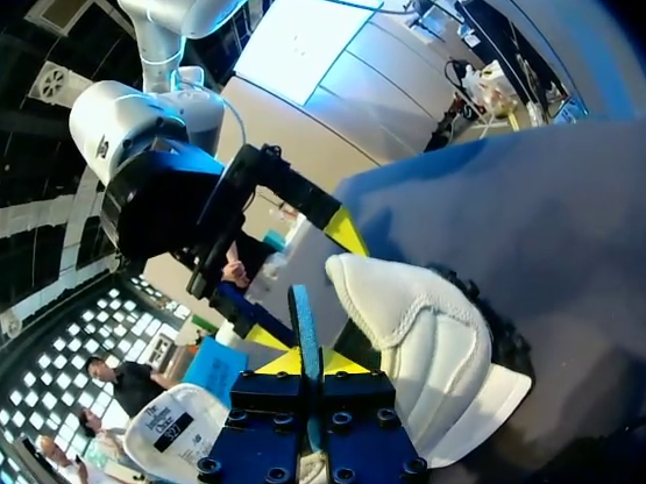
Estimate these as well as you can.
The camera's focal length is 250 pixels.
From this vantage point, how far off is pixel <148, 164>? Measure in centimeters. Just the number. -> 10.5
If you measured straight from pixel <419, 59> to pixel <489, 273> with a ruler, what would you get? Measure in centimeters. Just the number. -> 263.2
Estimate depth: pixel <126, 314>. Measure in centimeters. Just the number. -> 452.7
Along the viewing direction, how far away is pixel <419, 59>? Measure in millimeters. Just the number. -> 1823
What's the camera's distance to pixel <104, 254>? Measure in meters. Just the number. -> 5.023
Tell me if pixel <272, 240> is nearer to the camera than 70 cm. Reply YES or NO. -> NO
